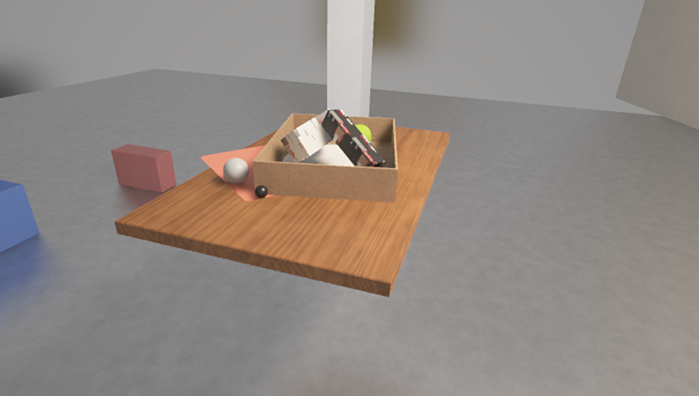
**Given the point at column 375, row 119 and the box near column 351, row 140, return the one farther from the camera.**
the point at column 375, row 119

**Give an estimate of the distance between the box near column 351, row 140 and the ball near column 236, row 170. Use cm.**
26.2 cm

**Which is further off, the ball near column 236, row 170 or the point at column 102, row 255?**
the point at column 102, row 255

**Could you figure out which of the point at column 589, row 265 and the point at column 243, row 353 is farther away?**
the point at column 589, row 265

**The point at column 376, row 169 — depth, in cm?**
84.0 cm

